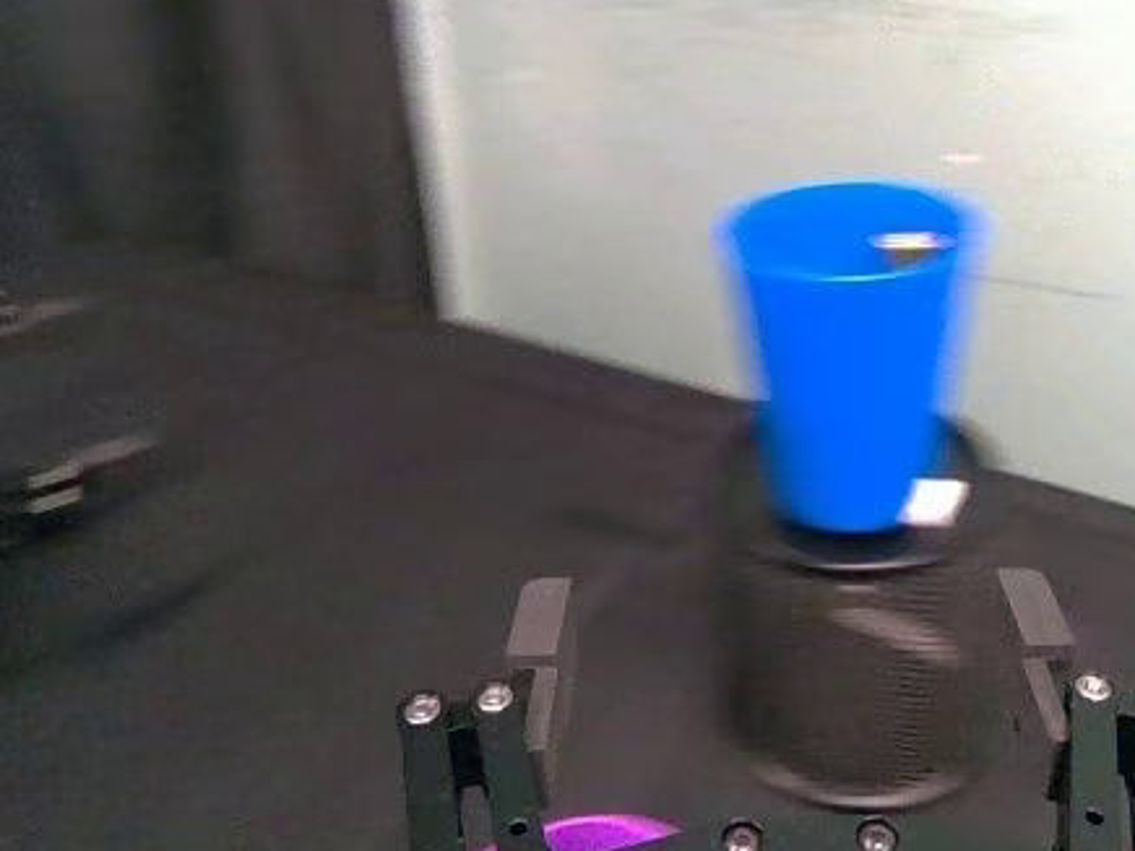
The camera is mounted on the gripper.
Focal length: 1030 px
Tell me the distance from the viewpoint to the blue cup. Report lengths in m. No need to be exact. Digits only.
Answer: 0.29
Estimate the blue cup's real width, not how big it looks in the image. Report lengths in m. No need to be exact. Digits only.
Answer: 0.05
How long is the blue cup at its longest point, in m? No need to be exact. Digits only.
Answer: 0.09
